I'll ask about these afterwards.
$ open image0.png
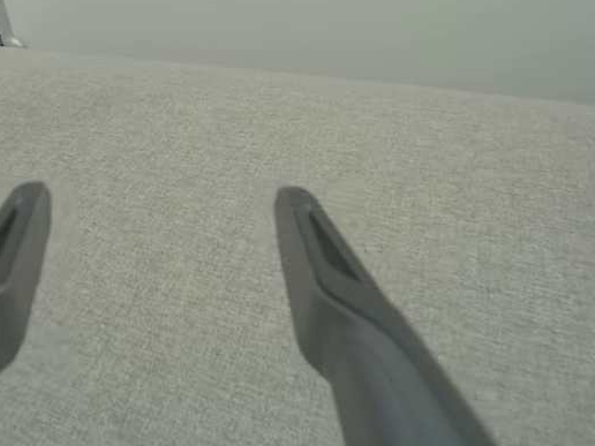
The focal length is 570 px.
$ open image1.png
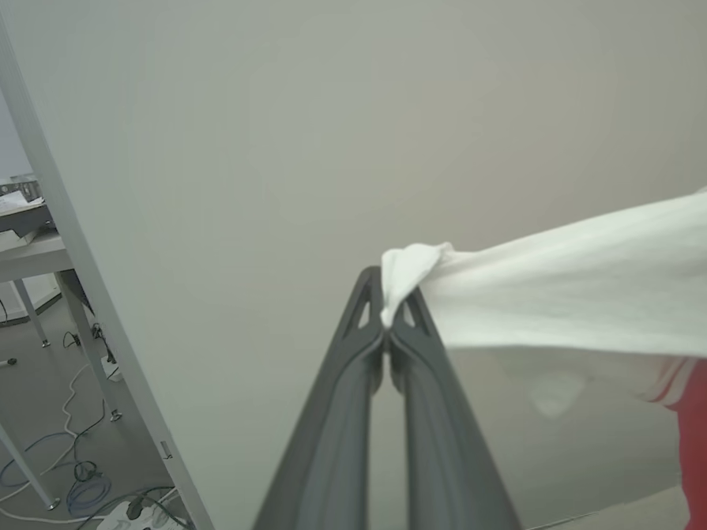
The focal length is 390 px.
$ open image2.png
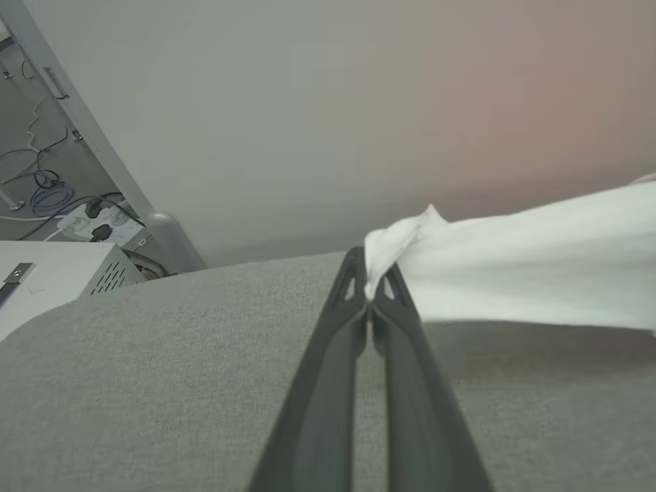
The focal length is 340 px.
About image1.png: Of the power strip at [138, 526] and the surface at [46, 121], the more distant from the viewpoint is the power strip at [138, 526].
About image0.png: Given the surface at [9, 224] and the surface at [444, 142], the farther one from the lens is the surface at [444, 142].
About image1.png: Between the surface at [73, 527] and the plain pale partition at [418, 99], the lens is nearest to the plain pale partition at [418, 99].
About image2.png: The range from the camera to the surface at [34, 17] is 12.3 inches.
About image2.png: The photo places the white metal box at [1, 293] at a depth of 21.2 inches.
